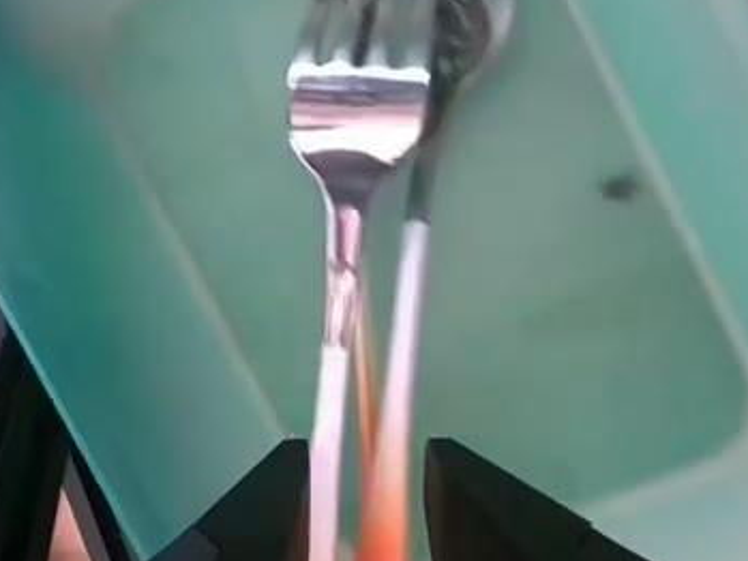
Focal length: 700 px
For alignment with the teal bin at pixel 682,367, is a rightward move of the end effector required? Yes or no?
yes
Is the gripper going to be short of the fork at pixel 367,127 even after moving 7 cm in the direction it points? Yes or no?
no
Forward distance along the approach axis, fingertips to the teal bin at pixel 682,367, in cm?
5.5 cm
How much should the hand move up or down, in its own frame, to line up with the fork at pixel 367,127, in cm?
4.9 cm up
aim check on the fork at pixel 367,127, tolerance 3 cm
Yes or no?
no
